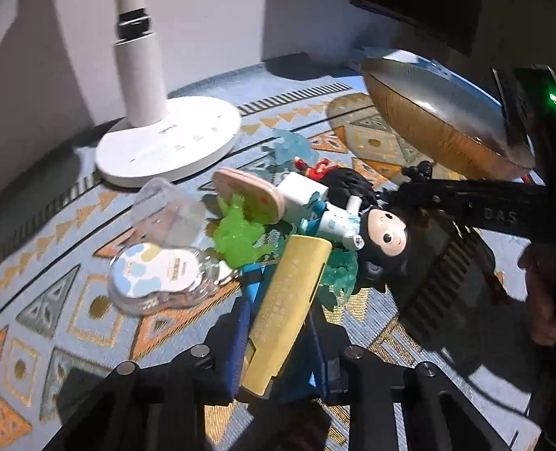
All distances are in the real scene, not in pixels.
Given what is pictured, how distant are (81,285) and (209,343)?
12.5 centimetres

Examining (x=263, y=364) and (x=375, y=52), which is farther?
(x=375, y=52)

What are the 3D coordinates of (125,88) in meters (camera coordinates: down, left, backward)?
(-0.141, 0.151, -0.188)

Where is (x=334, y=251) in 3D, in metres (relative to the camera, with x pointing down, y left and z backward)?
(0.015, -0.033, -0.139)

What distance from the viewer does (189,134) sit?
0.697 ft

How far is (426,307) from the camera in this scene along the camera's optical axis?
0.458ft

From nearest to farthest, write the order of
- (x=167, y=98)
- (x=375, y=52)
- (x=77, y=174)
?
(x=77, y=174) < (x=167, y=98) < (x=375, y=52)

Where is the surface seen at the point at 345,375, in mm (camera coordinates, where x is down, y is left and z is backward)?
(48, -22, -67)

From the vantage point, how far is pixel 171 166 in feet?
0.604

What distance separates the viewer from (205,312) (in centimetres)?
13.2

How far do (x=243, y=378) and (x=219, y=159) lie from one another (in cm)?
18.2

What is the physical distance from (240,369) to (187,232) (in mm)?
101

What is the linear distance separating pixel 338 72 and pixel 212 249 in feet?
1.474

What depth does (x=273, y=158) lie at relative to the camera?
0.221m

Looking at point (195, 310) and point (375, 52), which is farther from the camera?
point (375, 52)

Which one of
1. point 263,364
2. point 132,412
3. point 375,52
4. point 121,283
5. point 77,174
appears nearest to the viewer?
point 132,412

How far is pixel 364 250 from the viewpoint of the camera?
0.135 m

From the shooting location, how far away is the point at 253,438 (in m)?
0.090

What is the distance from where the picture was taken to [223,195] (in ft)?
0.547

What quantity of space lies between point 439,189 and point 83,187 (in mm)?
305

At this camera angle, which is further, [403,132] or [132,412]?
[403,132]

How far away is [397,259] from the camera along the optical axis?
13.1cm

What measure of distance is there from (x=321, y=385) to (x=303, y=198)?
113 mm
